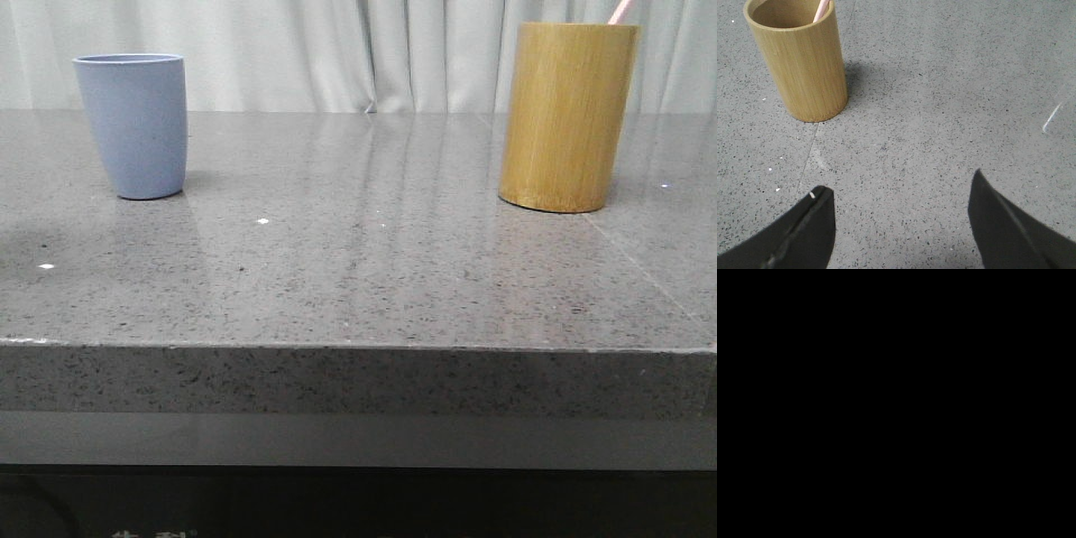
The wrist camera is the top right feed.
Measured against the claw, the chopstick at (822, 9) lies left.
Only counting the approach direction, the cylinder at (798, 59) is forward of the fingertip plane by 17.0 centimeters.
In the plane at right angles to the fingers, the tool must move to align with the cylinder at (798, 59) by 9.5 centimeters to the left and 4.0 centimeters up.
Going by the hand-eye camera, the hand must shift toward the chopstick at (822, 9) up.
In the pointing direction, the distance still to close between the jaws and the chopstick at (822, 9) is 19.3 centimeters.
